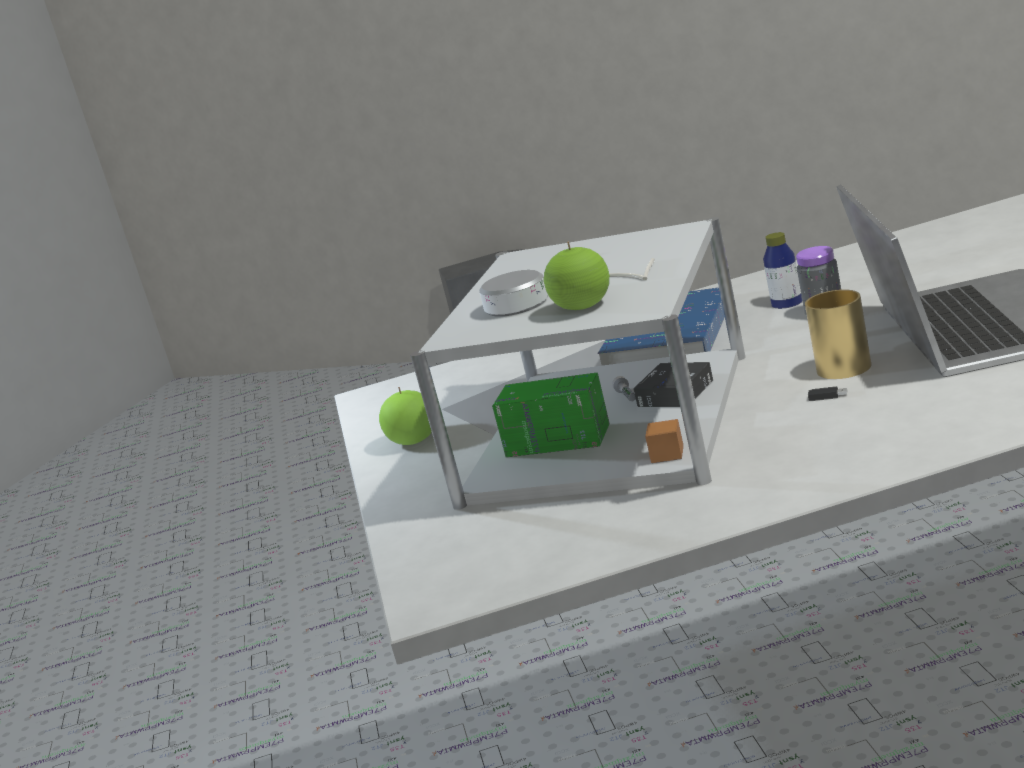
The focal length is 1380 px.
Prompt: For the box at [551, 415], is its width over 0.5 ft?
(A) No (B) Yes
Response: (A)

Prompt: Compute the depth of the mug in camera coordinates.
(A) 10 ft (B) 6 ft
Response: (B)

Prompt: The mug less wide than 0.1 ft?
(A) Yes (B) No
Response: (B)

Prompt: What's the z-distance of the jar from the camera?
(A) 7 ft (B) 4 ft (C) 2 ft
Response: (A)

Prompt: the mug vs the box at [551, 415], which is bigger irl
(A) the box (B) the mug
Response: (A)

